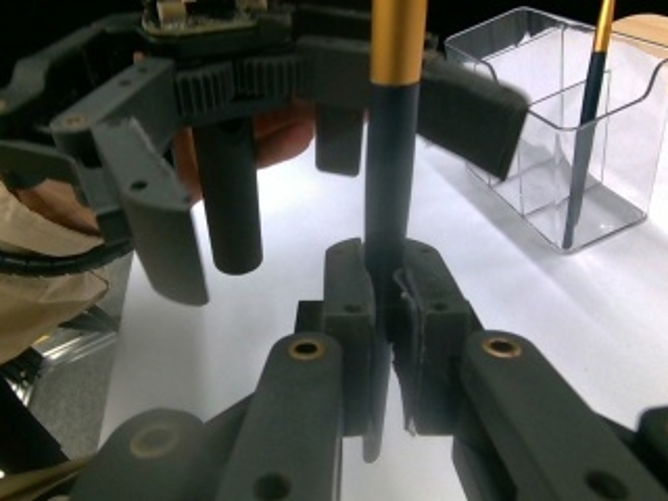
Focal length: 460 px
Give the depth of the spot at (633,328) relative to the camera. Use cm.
Roughly 21.8 centimeters.
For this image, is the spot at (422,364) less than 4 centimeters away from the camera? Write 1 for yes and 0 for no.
0
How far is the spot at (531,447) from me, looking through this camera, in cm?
Roughly 4.8 centimeters.
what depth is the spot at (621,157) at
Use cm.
Roughly 22.9 centimeters.
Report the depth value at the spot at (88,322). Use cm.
Roughly 144.0 centimeters.
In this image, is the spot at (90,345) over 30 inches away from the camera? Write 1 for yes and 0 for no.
1
